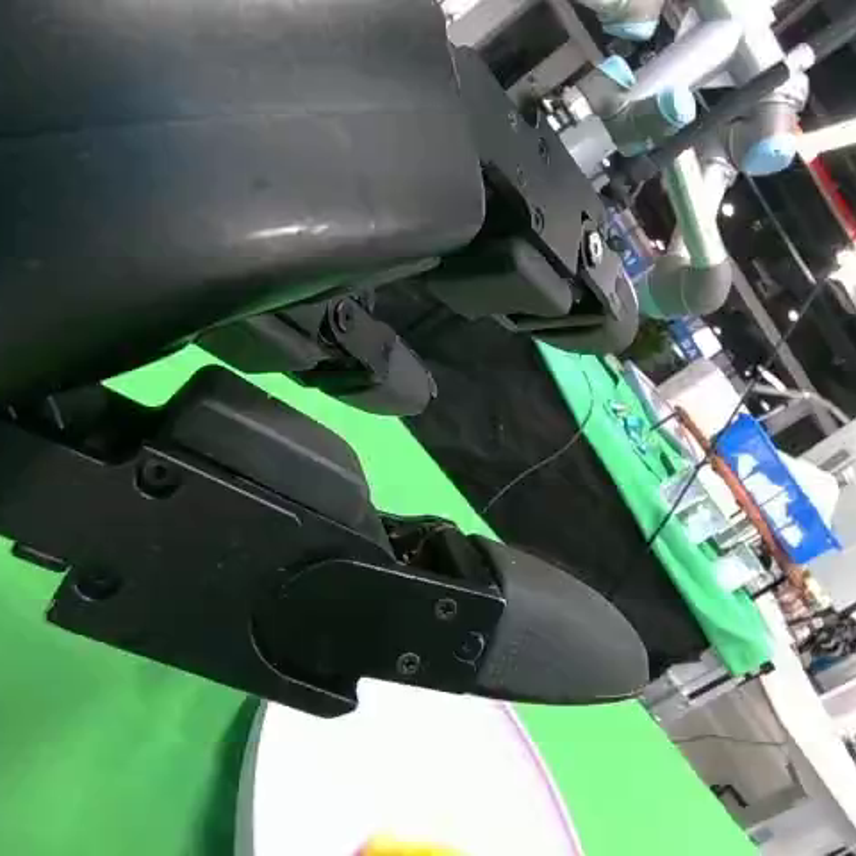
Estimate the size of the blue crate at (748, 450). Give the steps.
Real size ≈ 22.4 cm
Edges: (731, 425), (817, 554)
Size in pixels = √((817 - 731)² + (554 - 425)²) = 155 px
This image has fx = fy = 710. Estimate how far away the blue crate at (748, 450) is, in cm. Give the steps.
Depth = focal length · real size / size in pixels = 710 · 22.4 / 155 = 102.6 cm
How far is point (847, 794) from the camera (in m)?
1.085
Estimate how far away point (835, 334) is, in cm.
578.1
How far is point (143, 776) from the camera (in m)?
0.194
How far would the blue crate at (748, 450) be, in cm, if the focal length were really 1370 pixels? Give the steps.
Depth = focal length · real size / size in pixels = 1370 · 22.4 / 155 = 198.0 cm
